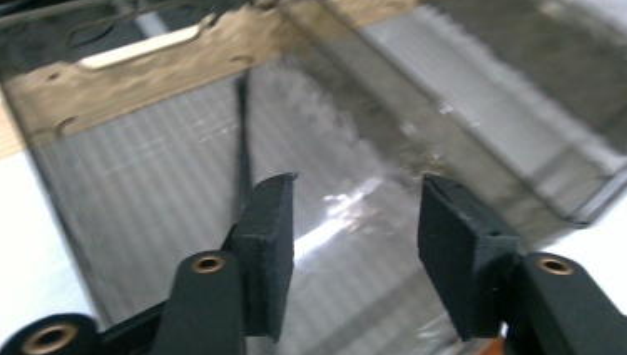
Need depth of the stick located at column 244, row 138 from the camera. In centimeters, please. 26 centimeters.
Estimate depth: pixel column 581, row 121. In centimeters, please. 28 centimeters, roughly.
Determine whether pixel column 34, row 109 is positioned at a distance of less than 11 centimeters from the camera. no
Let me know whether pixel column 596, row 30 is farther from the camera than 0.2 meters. yes
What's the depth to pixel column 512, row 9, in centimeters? 29 centimeters from the camera.
